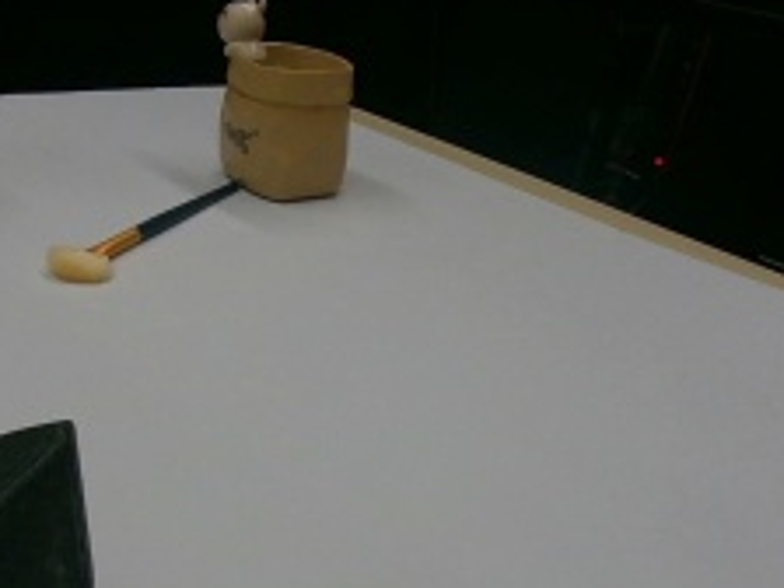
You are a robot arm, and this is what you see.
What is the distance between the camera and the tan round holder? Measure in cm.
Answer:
about 42 centimetres
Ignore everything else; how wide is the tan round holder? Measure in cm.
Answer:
about 8 centimetres
